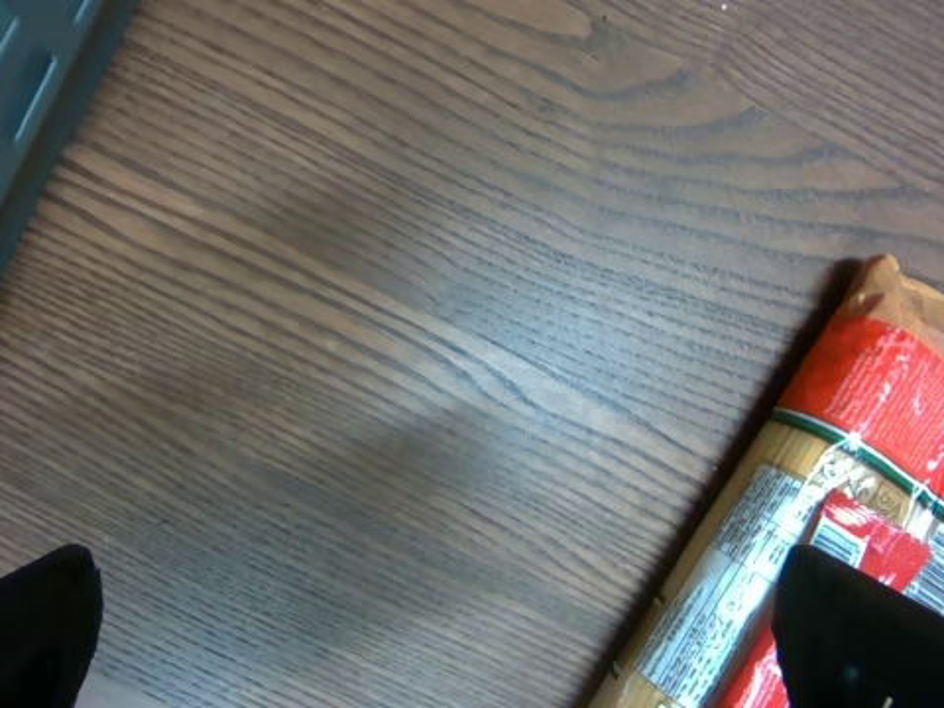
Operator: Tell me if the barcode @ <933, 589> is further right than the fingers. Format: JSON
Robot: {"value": true}
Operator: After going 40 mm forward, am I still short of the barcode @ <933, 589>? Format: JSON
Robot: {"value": true}
